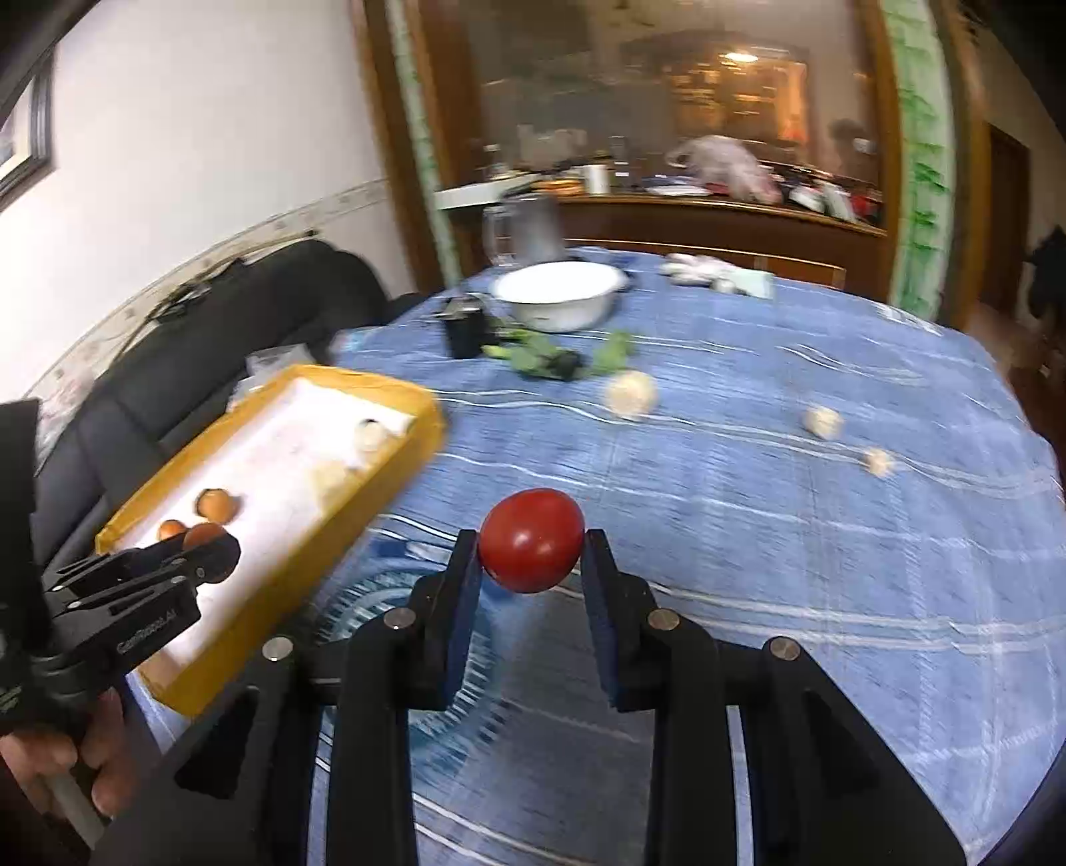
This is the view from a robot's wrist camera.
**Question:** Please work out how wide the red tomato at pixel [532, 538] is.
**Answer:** ~1.1in

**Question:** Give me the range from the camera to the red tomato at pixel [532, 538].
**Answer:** ~4.2in

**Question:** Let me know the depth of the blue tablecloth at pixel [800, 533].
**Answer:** ~8.6in

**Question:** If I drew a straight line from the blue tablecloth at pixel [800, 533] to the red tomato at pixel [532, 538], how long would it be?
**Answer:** ~8.3in

